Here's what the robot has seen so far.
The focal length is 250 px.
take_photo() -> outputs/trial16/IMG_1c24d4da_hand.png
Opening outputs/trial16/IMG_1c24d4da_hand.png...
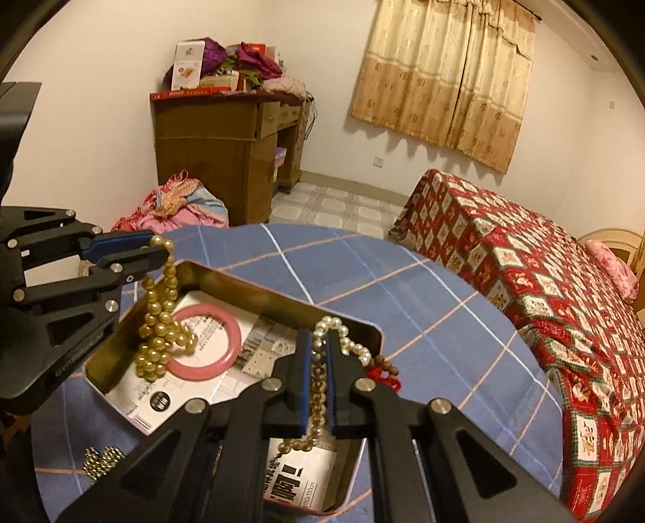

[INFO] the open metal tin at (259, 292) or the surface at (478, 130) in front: the open metal tin at (259, 292)
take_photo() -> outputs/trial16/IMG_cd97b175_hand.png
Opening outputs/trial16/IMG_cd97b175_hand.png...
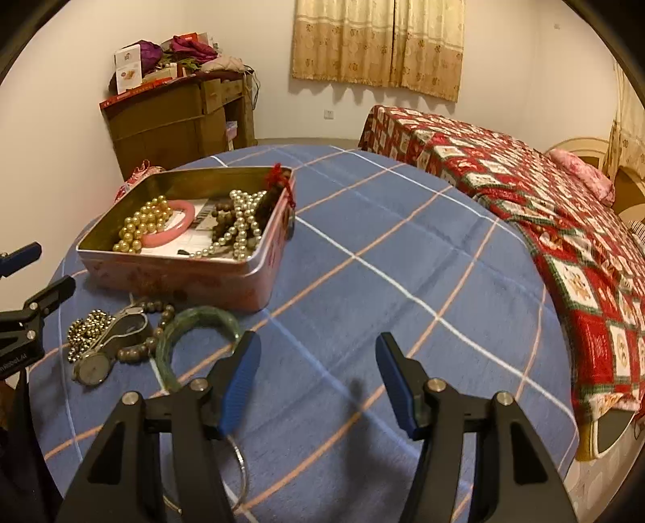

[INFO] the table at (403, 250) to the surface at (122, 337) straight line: 0.251 meters
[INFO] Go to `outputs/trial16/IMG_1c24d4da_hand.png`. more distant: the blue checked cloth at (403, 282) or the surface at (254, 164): the surface at (254, 164)
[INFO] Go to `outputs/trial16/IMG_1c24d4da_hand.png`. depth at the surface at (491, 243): 0.550 meters
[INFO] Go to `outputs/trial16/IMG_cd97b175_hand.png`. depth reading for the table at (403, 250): 0.228 meters
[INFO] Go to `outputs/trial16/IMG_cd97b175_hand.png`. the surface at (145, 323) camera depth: 0.147 meters
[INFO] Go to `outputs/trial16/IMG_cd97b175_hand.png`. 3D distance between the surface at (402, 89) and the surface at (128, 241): 2.420 meters
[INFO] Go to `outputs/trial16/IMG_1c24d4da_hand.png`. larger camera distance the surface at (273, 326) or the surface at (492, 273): the surface at (492, 273)
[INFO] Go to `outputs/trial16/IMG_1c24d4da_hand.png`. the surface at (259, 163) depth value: 1.096 meters
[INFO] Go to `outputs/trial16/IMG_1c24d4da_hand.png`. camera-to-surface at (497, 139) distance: 1.473 meters
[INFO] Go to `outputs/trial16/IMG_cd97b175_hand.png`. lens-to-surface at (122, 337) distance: 0.131 meters
